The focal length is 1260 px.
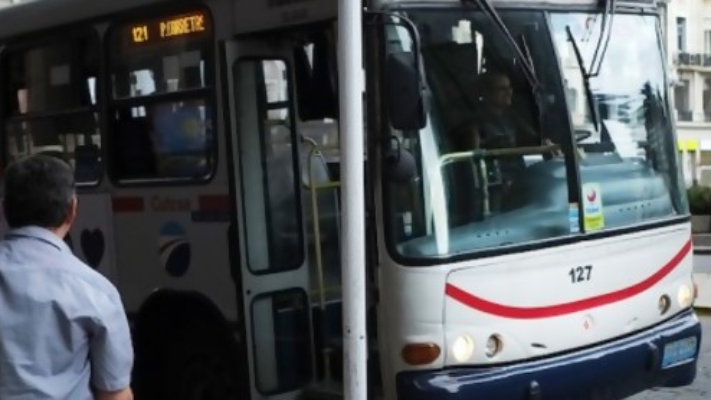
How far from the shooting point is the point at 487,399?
6.49 metres

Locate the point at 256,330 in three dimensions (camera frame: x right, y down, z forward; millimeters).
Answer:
(-581, 769, 7458)

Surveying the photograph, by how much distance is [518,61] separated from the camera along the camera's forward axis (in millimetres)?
6976

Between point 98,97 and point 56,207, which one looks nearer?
point 56,207

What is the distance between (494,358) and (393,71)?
5.32ft

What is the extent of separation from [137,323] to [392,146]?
8.83ft

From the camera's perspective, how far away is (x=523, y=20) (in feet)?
23.1

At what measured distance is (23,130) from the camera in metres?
9.38

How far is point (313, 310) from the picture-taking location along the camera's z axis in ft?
25.0

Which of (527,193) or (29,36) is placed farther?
(29,36)

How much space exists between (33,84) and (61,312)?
5915mm

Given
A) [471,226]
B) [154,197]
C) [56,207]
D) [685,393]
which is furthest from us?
[685,393]

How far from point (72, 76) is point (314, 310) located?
260 cm

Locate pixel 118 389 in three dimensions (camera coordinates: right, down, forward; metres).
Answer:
(-0.71, 0.57, 3.80)

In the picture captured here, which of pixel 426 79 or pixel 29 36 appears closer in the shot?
pixel 426 79

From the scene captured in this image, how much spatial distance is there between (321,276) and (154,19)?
2.04 metres

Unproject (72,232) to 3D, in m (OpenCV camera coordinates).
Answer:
(-2.02, 0.23, 9.07)

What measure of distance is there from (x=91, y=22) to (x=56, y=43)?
50 centimetres

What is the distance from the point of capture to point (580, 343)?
22.9ft

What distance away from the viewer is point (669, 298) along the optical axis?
7731 millimetres

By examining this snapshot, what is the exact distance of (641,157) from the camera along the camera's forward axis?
762 cm

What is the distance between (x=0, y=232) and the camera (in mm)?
9770

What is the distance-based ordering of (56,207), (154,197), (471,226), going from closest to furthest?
(56,207)
(471,226)
(154,197)
